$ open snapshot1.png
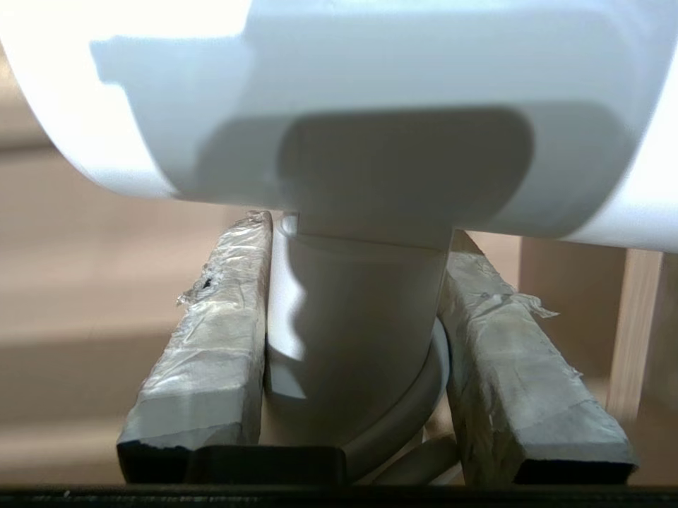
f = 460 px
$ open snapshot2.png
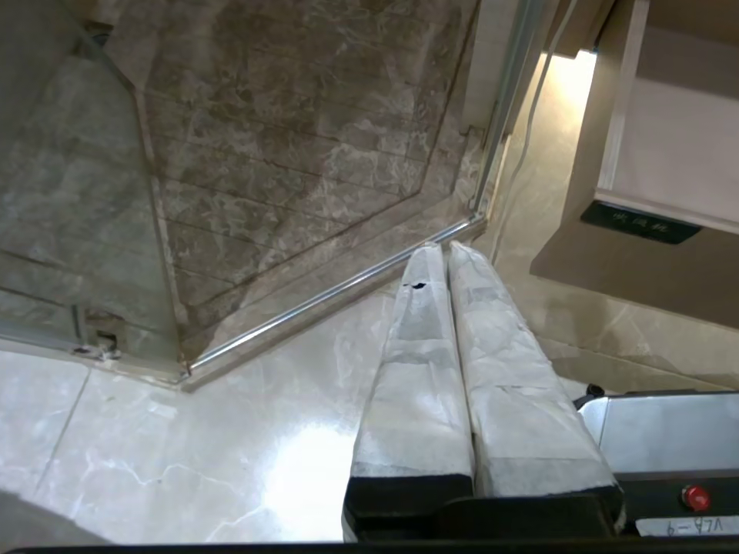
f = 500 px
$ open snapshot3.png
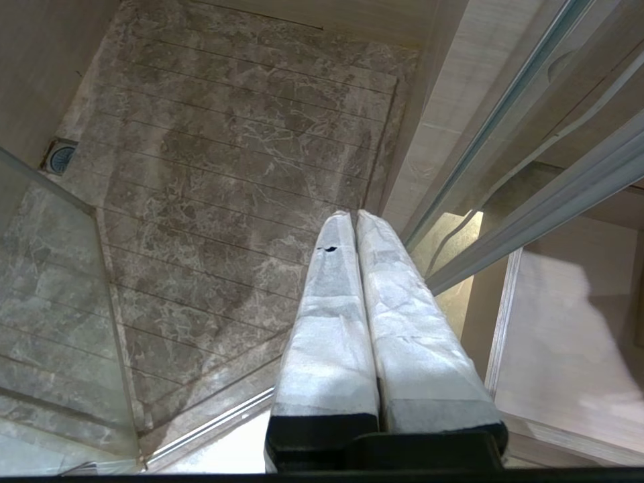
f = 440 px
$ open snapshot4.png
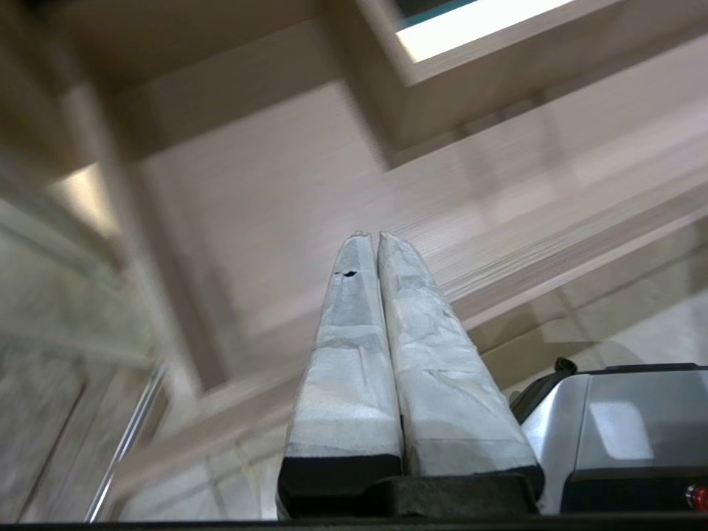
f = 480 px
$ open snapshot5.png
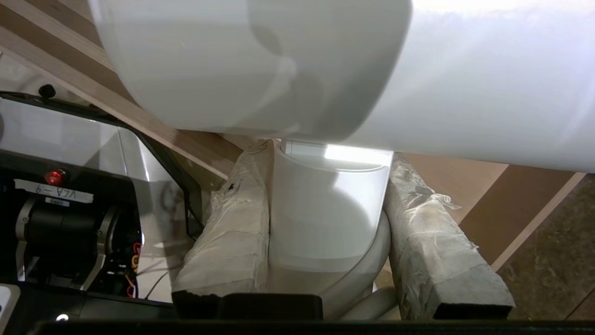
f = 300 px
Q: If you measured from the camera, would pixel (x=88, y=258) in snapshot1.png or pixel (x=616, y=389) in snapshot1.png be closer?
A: Pixel (x=616, y=389) in snapshot1.png.
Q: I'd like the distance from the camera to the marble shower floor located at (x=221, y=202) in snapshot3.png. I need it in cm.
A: 97.7 cm.
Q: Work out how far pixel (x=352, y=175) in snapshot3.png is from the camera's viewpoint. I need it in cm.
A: 100.9 cm.
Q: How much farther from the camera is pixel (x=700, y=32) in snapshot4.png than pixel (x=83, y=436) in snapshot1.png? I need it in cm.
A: 23.5 cm.
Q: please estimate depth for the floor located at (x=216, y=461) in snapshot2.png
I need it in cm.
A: 78.1 cm.
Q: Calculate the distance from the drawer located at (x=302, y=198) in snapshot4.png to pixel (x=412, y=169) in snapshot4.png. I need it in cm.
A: 11.7 cm.
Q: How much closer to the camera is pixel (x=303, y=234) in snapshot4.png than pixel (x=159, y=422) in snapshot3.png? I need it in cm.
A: 36.8 cm.
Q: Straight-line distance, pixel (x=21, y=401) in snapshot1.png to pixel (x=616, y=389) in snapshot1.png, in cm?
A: 40.2 cm.
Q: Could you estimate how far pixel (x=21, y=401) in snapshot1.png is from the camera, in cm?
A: 33.2 cm.
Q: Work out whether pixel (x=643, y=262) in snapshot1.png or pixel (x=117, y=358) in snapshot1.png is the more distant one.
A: Pixel (x=117, y=358) in snapshot1.png.
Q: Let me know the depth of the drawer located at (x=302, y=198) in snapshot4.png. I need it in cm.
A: 49.2 cm.
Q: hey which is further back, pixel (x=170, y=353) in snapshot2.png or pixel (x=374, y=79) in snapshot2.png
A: Pixel (x=374, y=79) in snapshot2.png.
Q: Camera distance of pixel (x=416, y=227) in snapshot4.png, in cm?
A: 48.8 cm.
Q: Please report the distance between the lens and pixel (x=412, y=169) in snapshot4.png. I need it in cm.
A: 50.4 cm.
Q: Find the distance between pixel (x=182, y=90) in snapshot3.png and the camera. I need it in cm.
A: 105.5 cm.
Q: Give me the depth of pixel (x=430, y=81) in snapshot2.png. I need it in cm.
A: 95.4 cm.
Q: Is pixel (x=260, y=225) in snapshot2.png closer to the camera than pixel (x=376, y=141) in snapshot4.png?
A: No.
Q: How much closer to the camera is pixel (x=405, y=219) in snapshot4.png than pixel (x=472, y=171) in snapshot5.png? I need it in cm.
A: 8.9 cm.
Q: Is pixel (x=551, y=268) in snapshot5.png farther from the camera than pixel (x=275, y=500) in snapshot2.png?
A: No.
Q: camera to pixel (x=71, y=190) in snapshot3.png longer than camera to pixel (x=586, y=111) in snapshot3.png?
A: Yes.
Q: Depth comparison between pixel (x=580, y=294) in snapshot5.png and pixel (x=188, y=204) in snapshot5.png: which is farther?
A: Pixel (x=188, y=204) in snapshot5.png.
